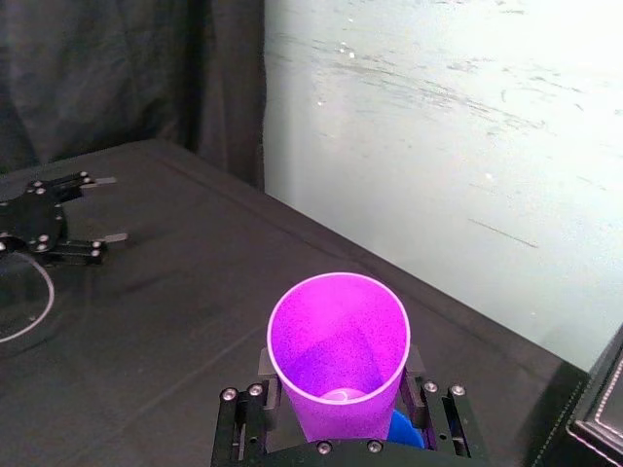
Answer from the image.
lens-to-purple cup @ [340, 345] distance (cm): 19.5
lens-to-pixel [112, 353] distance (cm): 37.5
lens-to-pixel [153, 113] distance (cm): 78.8
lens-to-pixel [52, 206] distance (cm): 35.9
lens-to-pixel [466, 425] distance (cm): 14.1
